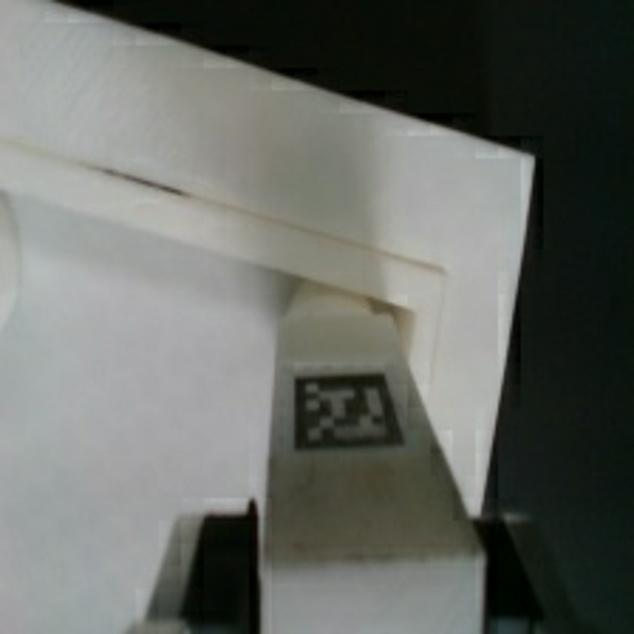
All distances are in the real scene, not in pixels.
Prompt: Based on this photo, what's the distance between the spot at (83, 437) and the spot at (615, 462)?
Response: About 18.9cm apart.

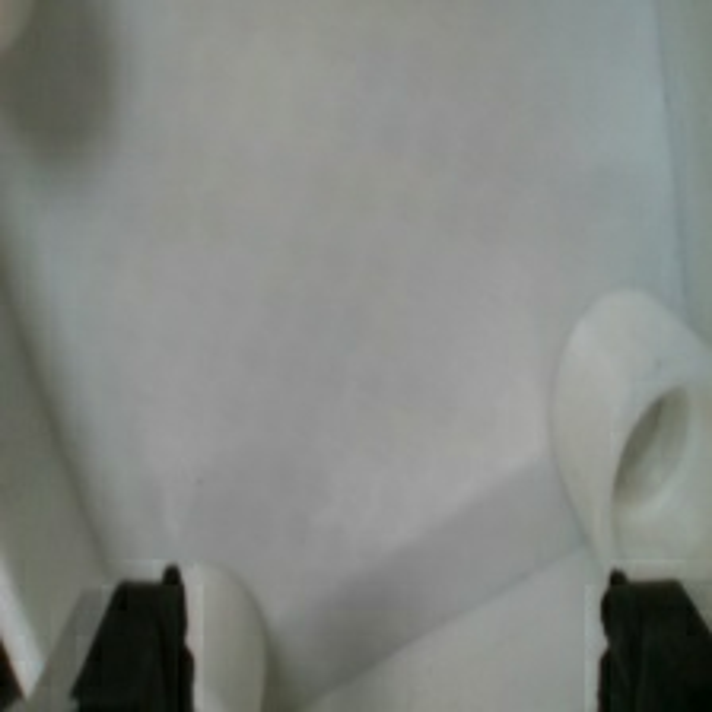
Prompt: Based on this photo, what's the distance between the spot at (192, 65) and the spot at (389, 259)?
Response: About 5.1cm apart.

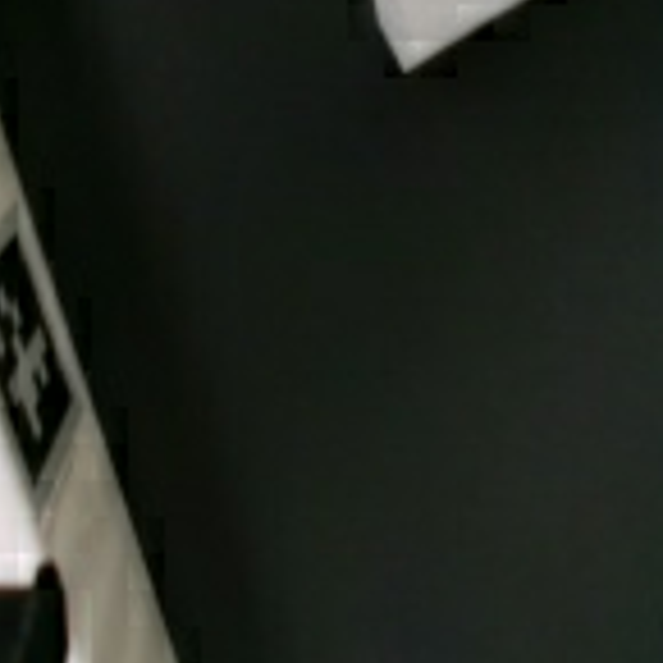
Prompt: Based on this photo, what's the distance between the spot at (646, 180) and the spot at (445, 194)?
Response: About 3.8cm apart.

